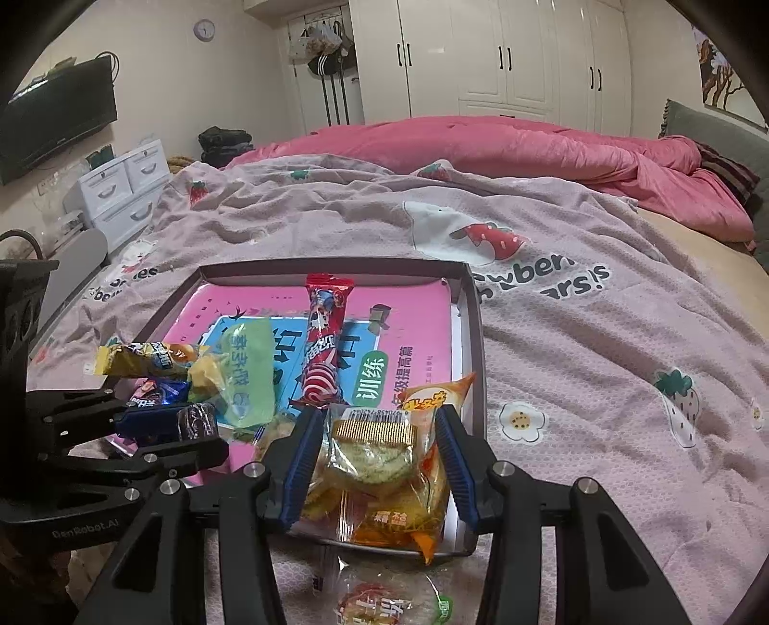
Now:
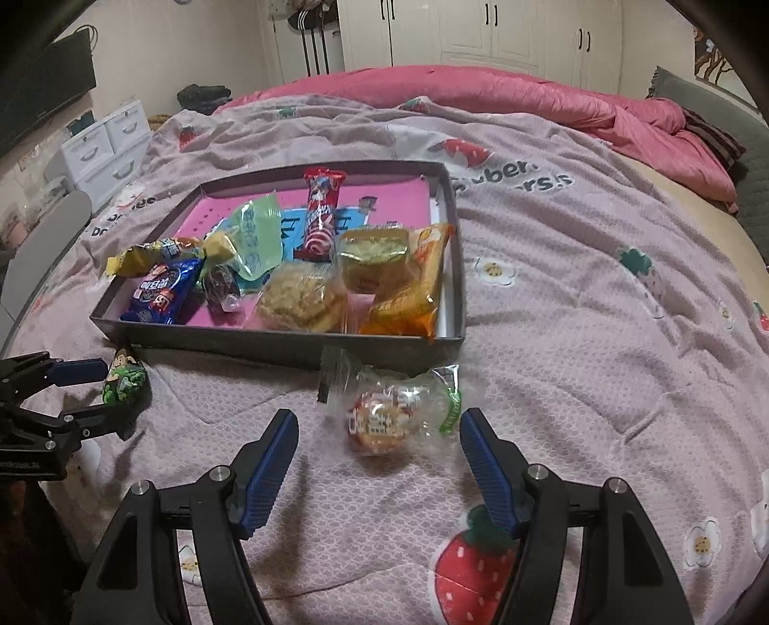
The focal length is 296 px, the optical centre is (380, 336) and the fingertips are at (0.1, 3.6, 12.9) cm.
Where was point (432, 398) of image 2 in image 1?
[417, 610]
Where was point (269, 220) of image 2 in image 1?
[262, 355]
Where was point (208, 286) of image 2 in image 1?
[186, 435]
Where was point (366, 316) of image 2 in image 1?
[362, 518]
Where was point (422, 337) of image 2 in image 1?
[420, 554]
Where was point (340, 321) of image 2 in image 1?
[338, 506]
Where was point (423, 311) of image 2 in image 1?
[424, 529]
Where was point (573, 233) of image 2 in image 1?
[611, 353]
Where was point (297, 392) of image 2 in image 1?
[295, 564]
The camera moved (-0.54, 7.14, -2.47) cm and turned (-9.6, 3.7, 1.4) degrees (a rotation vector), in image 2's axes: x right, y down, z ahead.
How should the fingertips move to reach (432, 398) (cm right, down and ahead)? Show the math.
Same point in image 1: (417, 610)
Lens distortion: too large to triangulate
Estimated depth ≈ 12.7 cm
Right of the camera = (x - centre x) · depth / focal length = (432 - 380) · 12.7 / 296 = 2.2 cm
Down from the camera = (y - centre y) · depth / focal length = (398 - 336) · 12.7 / 296 = 2.7 cm
Offset = (right, down, depth) - fingertips = (2.2, 2.7, 12.7) - (0.1, 3.6, 12.9) = (2.1, -0.9, -0.2) cm
Between the fingers? maybe
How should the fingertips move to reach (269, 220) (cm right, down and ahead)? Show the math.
Same point in image 1: (262, 355)
Lens distortion: too large to triangulate
Estimated depth ≈ 20.7 cm
Right of the camera ≈ -8.7 cm
Down from the camera ≈ -9.0 cm
Offset = (right, down, depth) - fingertips = (-8.7, -9.0, 20.7) - (0.1, 3.6, 12.9) = (-8.8, -12.6, 7.8) cm
Between the fingers? no
